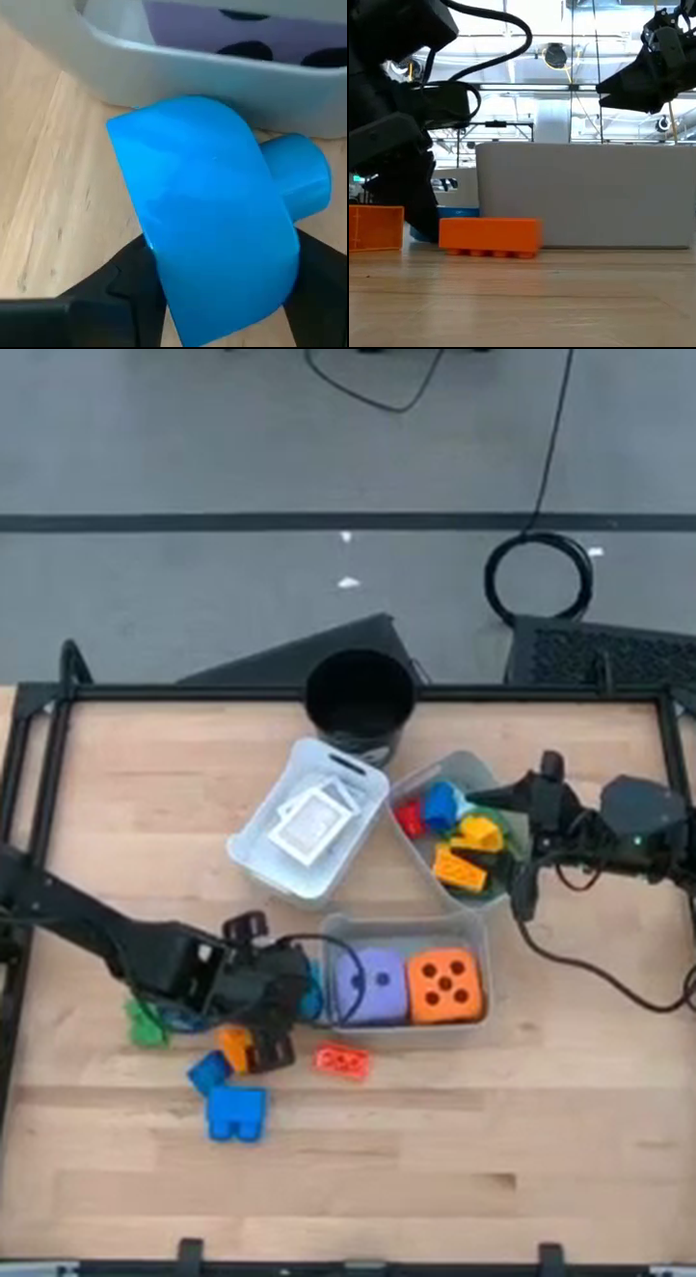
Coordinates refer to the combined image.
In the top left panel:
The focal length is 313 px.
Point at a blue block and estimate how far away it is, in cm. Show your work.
Position in the image: (209, 241)
Edges: (200, 97), (274, 311)
Size in the image = sqrt((274 - 200)^2 + (311 - 97)^2) = 226 px
Actual size ≈ 6.1 cm
Distance from the camera = focal length * actual size / size in the image = 313 * 6.1 / 226 = 8.4 cm
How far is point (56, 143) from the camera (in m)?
0.119
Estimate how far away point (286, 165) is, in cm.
9.4
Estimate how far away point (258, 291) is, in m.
0.079
